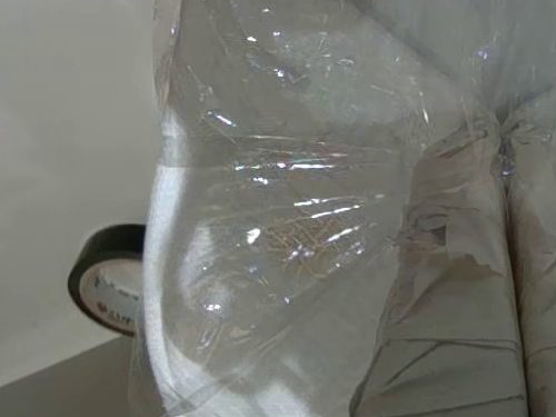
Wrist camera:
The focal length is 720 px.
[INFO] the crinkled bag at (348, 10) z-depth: 0.163 m.
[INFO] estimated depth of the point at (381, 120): 0.164 m.
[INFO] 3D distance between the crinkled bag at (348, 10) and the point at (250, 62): 0.025 m.
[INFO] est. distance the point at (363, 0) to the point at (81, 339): 0.277 m.
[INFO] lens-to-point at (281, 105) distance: 0.169 m.
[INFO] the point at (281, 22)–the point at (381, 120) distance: 0.032 m.
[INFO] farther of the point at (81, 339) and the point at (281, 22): The point at (81, 339).
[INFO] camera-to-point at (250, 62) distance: 0.168 m.
